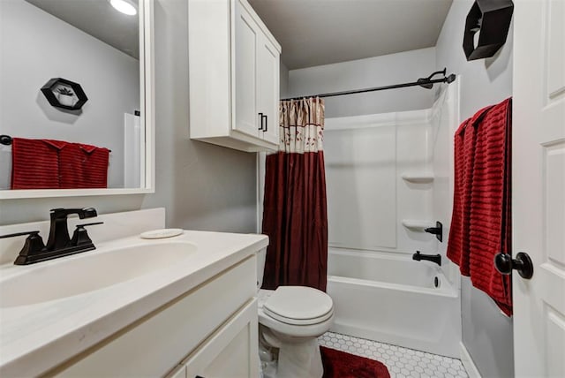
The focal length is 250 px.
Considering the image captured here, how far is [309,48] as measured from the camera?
7.43ft

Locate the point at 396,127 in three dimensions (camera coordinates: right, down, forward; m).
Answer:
(1.08, -0.58, 2.33)

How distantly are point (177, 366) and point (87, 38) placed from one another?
1067 millimetres

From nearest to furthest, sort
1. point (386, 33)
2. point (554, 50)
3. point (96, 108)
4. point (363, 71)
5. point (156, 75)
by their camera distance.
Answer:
point (554, 50) < point (96, 108) < point (156, 75) < point (386, 33) < point (363, 71)

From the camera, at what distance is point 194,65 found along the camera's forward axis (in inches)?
50.9

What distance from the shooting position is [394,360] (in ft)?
5.10

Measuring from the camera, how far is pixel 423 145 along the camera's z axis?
88.8 inches

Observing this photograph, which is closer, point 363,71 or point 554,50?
point 554,50

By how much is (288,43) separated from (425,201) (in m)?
1.89

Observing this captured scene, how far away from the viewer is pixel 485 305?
3.97 ft

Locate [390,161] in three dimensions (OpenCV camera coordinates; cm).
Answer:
(103, -26, 236)

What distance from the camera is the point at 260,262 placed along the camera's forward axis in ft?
5.68

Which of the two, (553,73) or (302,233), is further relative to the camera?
(302,233)

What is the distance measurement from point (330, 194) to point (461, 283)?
1.31 meters

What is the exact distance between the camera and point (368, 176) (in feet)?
7.99

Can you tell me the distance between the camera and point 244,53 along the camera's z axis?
1.32m

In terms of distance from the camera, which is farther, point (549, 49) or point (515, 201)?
point (515, 201)

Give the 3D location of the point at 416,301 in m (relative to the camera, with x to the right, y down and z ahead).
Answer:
(0.89, 0.75, 1.65)

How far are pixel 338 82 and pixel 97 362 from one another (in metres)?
2.72

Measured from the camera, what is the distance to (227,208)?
1706mm

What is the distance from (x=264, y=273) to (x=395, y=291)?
98 centimetres

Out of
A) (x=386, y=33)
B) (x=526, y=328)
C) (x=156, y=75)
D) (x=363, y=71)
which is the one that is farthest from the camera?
(x=363, y=71)

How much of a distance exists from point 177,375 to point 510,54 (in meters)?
1.54
